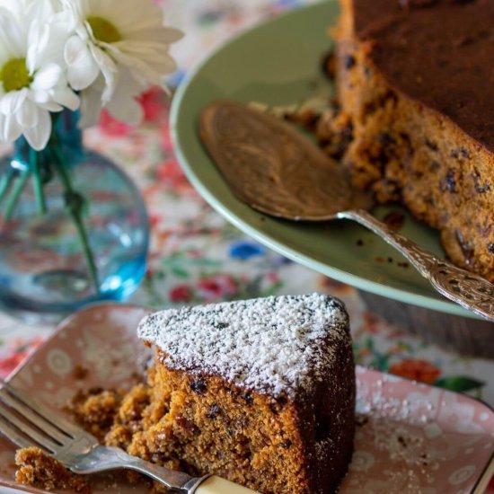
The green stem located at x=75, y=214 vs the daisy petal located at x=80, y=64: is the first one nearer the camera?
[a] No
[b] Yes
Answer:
a
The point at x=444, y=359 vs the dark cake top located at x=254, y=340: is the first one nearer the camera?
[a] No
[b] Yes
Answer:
a
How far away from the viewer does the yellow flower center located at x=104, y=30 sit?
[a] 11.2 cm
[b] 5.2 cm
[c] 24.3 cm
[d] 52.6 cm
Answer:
d
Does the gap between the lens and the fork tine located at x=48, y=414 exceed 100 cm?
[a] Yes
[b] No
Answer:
b
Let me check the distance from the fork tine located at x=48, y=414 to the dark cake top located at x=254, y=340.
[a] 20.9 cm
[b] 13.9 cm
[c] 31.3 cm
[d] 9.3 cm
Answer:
d
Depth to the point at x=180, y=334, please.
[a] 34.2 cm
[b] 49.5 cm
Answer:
b
